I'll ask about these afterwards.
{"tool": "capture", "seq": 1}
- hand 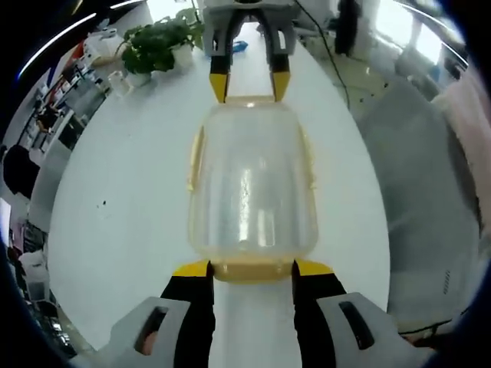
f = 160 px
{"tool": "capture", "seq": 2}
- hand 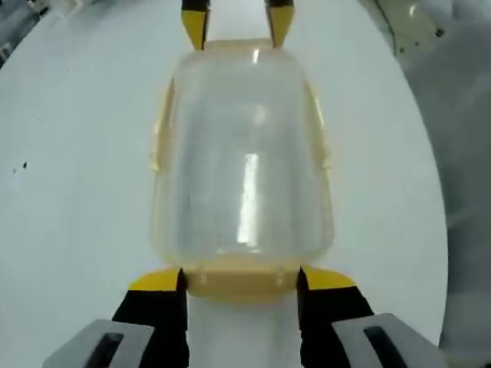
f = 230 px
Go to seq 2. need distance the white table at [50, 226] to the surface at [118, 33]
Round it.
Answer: That's roughly 37cm.
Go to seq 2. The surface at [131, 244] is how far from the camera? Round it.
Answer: The camera is 20cm from the surface at [131, 244].
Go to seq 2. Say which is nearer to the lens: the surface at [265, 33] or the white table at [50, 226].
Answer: Closer: the white table at [50, 226]
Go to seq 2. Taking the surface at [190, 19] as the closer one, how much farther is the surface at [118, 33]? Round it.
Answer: The gap is 17cm.
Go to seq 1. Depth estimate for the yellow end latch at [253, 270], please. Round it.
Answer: It's 11cm away.
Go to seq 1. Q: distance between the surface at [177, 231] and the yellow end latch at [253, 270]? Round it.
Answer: About 17cm, straight-line.
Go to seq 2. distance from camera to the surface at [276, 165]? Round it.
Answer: Estimated at 21cm.
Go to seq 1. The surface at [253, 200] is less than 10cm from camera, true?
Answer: No
